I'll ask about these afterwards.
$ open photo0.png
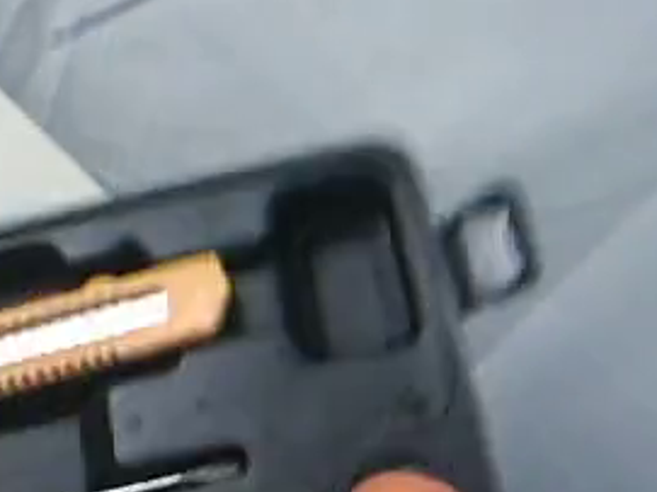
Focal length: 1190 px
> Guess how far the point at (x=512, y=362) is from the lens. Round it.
About 0.45 m
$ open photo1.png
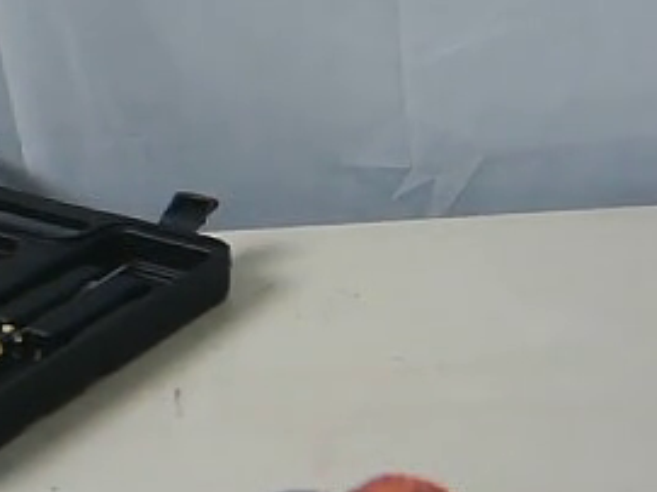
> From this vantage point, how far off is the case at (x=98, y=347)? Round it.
About 0.55 m
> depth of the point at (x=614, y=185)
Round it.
About 0.73 m
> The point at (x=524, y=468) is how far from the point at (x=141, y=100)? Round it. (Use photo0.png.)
About 0.22 m
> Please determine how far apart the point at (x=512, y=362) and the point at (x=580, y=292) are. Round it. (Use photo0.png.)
About 0.05 m
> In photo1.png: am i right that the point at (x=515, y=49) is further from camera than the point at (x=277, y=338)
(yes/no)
Yes
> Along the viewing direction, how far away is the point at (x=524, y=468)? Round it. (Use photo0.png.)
About 0.47 m
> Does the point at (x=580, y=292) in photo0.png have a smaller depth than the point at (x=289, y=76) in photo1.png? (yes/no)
Yes
